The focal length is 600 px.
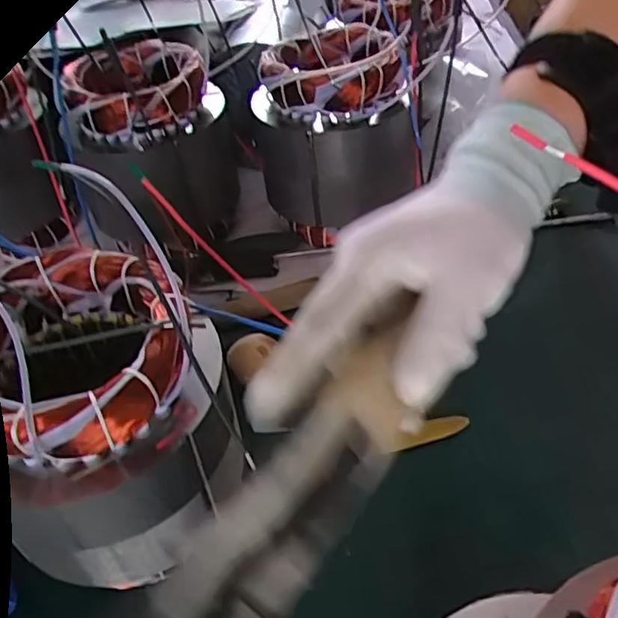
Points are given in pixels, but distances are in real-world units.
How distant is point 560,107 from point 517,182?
0.043 metres

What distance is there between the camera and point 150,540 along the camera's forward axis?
0.333m

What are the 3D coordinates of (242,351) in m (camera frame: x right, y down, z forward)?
(-0.054, 0.034, 0.477)

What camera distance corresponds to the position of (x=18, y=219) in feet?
2.045

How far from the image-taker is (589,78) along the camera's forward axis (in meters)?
0.276

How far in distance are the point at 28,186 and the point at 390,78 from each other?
364mm

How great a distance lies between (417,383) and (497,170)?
11.1cm

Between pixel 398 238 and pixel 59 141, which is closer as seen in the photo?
pixel 398 238

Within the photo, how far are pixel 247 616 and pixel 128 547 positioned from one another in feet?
0.608

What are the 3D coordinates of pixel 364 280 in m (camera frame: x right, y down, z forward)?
(0.023, -0.012, 0.247)

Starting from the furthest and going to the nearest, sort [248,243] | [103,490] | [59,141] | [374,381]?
1. [248,243]
2. [59,141]
3. [103,490]
4. [374,381]

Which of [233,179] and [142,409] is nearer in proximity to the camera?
[142,409]

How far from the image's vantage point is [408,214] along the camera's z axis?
0.877ft

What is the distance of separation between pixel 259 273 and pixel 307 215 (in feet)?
0.245

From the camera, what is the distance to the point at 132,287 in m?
0.347

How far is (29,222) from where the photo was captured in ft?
2.057

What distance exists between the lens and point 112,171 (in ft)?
1.772

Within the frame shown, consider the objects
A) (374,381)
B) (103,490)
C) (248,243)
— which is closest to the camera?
(374,381)

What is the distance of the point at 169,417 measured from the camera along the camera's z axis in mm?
322

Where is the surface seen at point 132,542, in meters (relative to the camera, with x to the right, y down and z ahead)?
(-0.097, 0.129, 0.328)

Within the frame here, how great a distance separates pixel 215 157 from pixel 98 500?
37.6 cm

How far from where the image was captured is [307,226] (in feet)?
1.986

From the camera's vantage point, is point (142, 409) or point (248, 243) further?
point (248, 243)
